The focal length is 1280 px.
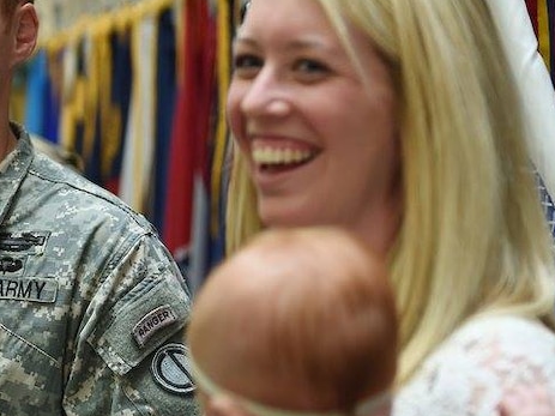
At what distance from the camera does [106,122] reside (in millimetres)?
5453

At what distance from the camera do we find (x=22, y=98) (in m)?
7.24

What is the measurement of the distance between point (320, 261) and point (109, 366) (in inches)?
35.7

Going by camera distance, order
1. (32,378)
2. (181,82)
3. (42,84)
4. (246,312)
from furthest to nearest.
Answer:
(42,84) → (181,82) → (32,378) → (246,312)

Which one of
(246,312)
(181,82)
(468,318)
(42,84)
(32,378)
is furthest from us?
(42,84)

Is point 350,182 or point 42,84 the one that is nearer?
point 350,182

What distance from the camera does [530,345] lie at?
3.13 feet

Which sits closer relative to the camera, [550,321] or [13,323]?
[550,321]

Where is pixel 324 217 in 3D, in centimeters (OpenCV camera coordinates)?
(4, 1, 107)

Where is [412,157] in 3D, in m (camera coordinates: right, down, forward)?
(0.11, -0.04, 1.06)

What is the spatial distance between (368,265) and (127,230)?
974 millimetres

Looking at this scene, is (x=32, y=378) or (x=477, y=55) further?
(x=32, y=378)

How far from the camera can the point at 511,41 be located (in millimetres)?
1694

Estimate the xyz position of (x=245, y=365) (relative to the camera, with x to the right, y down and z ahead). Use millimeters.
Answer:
(-21, 102, 836)

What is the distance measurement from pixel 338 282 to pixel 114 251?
969 mm

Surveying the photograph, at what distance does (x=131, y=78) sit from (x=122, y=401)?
12.1 feet

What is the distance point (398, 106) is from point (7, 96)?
0.96 meters

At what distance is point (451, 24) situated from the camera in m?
1.06

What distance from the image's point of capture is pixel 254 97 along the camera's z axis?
107 cm

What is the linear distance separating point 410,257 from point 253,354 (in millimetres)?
256

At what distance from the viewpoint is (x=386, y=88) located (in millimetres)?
1063

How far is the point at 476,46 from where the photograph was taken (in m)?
1.07

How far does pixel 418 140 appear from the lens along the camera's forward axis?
105 cm
